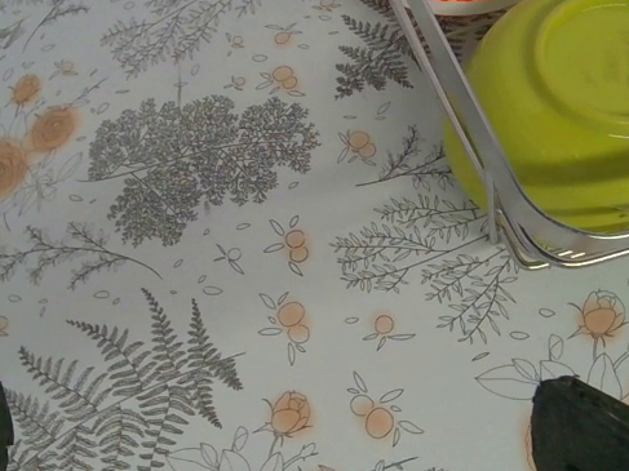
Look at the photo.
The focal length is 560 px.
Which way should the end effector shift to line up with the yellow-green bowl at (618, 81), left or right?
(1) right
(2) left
(1)
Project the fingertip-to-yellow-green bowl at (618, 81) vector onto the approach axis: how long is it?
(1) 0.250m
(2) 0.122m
(2)
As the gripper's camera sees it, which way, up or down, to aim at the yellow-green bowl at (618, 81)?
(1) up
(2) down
(1)
